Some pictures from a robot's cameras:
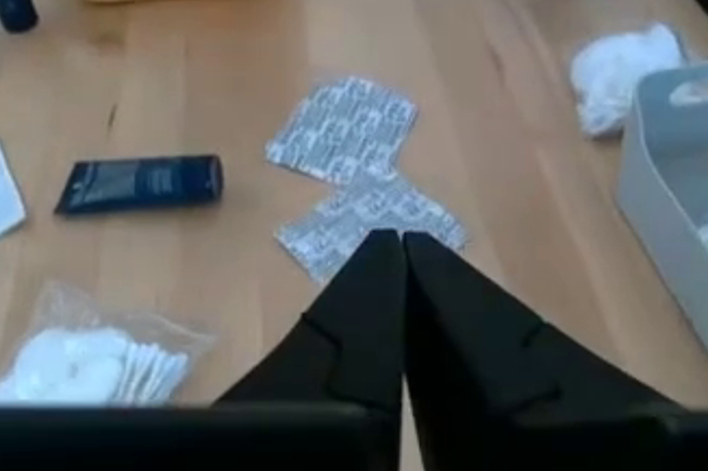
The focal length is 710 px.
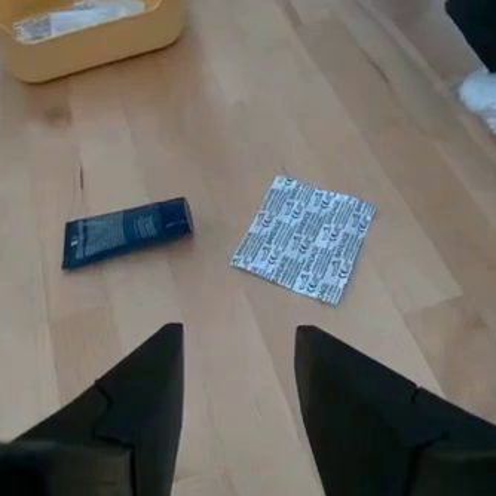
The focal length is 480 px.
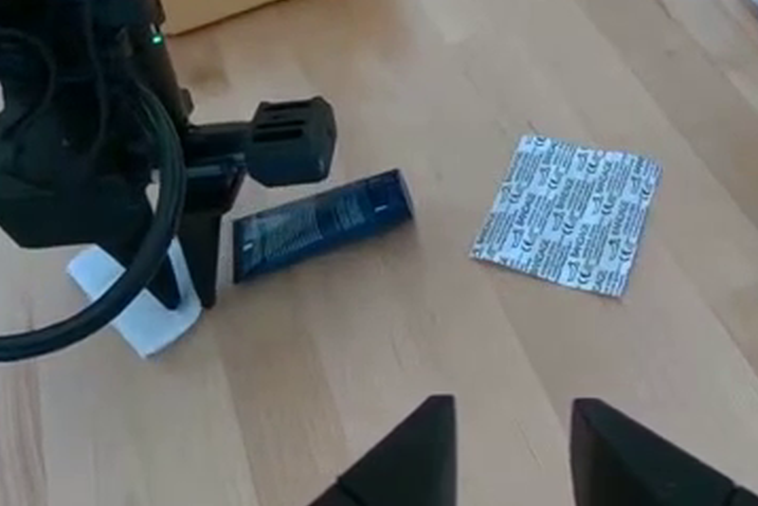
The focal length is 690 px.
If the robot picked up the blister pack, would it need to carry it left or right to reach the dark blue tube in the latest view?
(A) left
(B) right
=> (A) left
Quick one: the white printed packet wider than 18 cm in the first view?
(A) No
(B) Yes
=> (A) No
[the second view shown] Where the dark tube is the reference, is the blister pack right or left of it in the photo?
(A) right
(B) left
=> (A) right
